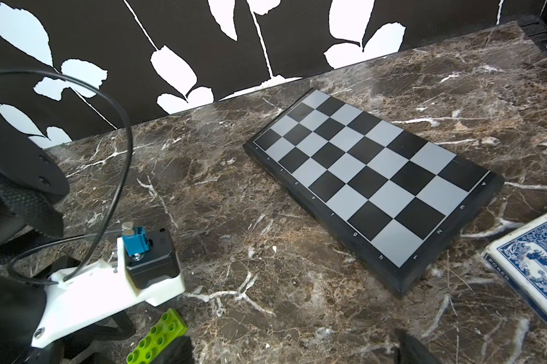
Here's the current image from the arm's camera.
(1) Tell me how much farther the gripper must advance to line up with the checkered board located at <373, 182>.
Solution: 19.1 centimetres
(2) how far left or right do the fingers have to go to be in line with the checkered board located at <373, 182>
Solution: 8.7 centimetres right
